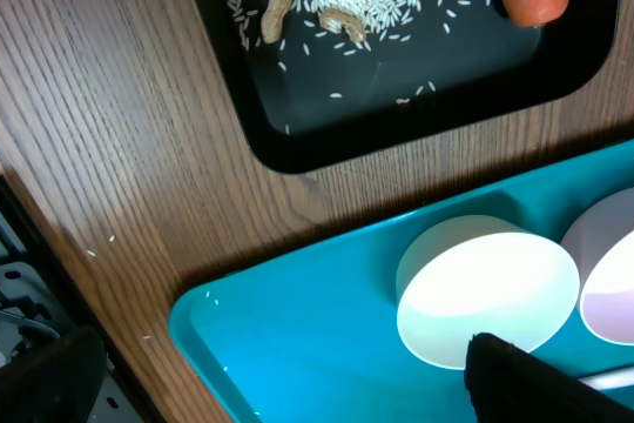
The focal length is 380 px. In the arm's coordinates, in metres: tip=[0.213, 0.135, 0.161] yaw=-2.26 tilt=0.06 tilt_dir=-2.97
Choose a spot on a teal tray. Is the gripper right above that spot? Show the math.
Teal tray: pixel (283, 329)
Going straight down, the gripper lands at: (275, 151)
Offset right in the image ≈ 0.008 m
Offset up in the image ≈ -0.167 m
Image right, in the arm's axes = (cos(yaw), sin(yaw)) = (cos(-2.26), sin(-2.26)) = (-0.636, -0.772)
Image up, in the arm's axes = (-sin(yaw), cos(yaw)) = (0.772, -0.636)
Move = offset right × image right + offset up × image up = 0.008 × (-0.636, -0.772) + (-0.167) × (0.772, -0.636) = (-0.134, 0.100) m
Target = tip + move = (0.213, 0.135) + (-0.134, 0.100) = (0.079, 0.235) m
Length of the move = √((-0.134)² + 0.100²) = 0.167 m
Lined up (within 0.02 m)? 0.167 ≥ 0.02, so no
